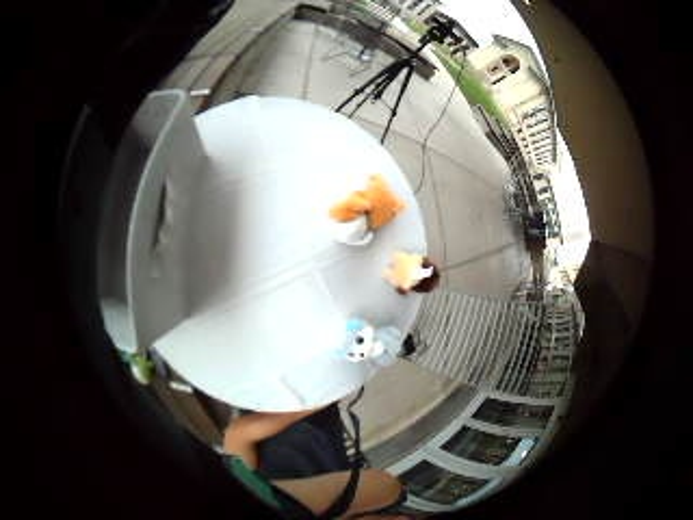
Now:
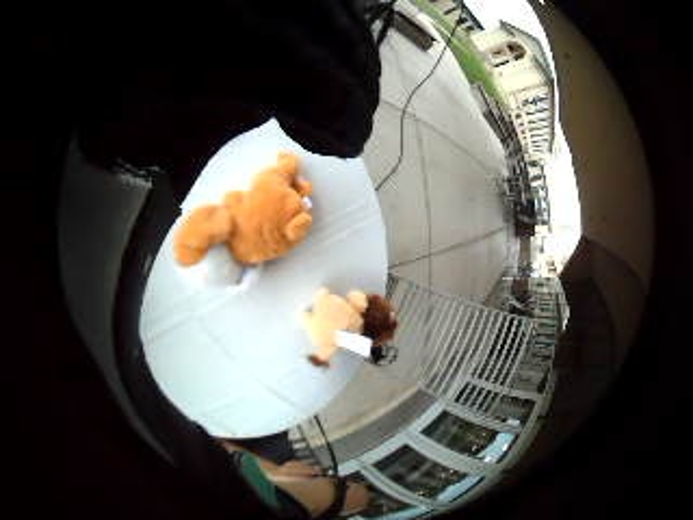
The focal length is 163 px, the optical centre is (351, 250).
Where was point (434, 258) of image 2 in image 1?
[450, 274]
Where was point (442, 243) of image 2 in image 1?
[457, 259]
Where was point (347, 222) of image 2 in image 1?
[405, 219]
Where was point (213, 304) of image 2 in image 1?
[338, 257]
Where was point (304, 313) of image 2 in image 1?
[387, 268]
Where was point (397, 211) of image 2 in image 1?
hidden
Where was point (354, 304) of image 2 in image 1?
[414, 262]
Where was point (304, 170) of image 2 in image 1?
[384, 190]
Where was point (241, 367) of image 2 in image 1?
[345, 305]
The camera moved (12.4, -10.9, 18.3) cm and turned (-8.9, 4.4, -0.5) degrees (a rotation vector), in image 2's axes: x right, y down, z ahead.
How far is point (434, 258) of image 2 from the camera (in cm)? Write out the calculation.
Same point in image 1: (450, 274)
Lens distortion: too large to triangulate
Depth by eye ≈ 170.3 cm
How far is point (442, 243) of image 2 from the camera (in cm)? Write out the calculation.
Same point in image 1: (457, 259)
Lens distortion: too large to triangulate
Depth by eye ≈ 177.6 cm
